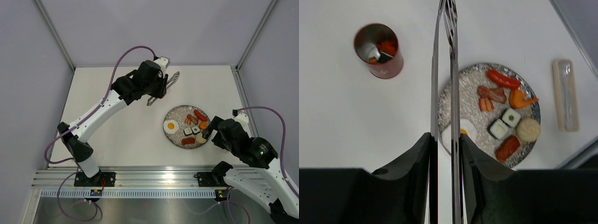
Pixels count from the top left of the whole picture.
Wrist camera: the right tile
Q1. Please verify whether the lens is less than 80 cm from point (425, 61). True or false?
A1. True.

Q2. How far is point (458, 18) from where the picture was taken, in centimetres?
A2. ~48.3 cm.

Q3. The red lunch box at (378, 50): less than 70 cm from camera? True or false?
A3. True.

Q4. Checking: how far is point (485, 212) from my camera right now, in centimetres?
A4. ~6.2 cm.

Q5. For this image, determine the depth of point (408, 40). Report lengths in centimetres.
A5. ~45.6 cm.

